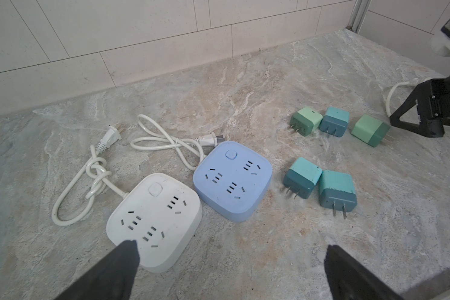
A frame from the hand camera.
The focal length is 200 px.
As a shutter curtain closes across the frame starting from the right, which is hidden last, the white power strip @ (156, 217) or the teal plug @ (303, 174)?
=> the white power strip
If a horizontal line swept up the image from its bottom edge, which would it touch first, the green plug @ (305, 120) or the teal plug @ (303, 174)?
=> the teal plug
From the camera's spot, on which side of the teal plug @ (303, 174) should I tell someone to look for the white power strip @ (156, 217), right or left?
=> left
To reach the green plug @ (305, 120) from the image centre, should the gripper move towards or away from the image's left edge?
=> away from
